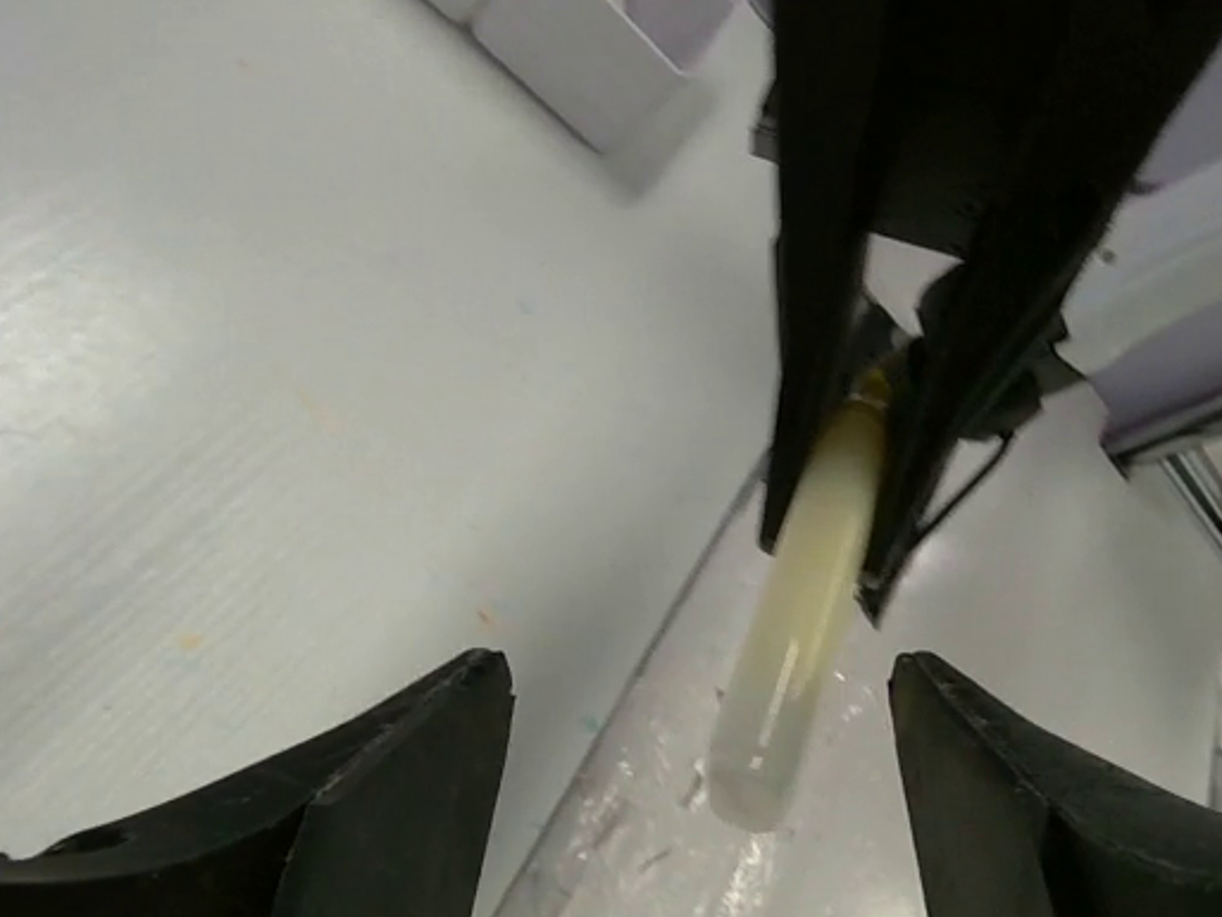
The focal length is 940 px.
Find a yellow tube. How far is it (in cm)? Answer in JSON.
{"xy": [801, 622], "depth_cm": 15.1}
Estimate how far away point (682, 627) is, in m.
0.443
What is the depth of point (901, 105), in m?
0.150
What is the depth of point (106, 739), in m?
0.276
